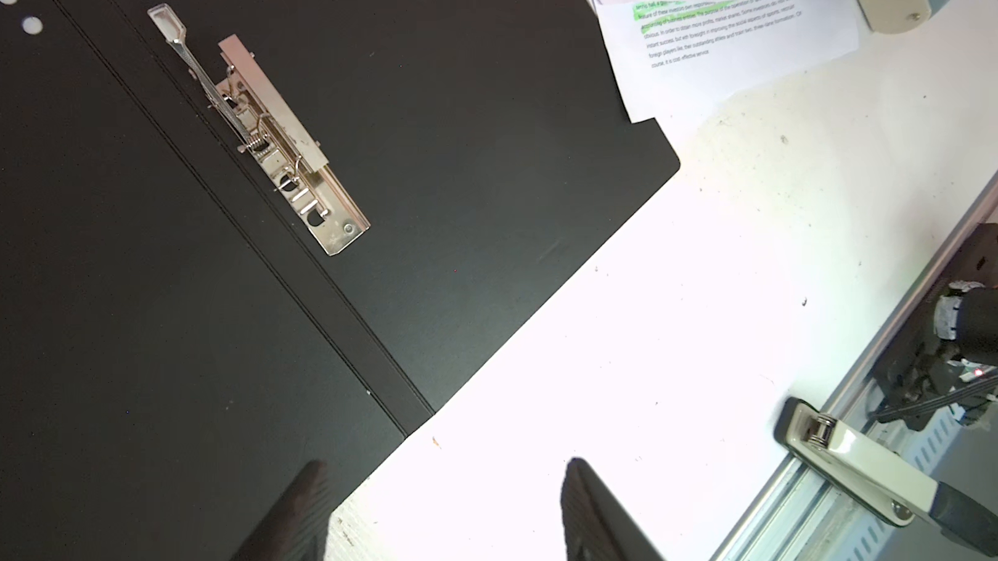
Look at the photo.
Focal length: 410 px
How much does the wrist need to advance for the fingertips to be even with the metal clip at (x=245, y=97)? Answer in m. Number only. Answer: 0.17
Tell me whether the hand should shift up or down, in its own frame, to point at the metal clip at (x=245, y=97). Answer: up
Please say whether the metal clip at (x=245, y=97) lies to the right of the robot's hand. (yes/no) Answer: No
